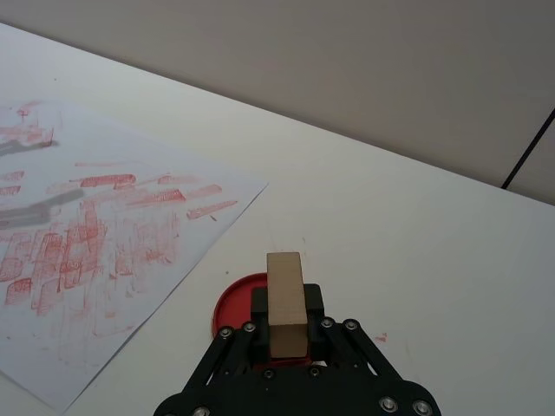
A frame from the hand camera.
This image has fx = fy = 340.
the stamp at x=286, y=299 width across	17mm
max dimension of the stamp at x=286, y=299	49mm
camera range to the stamp at x=286, y=299	155mm
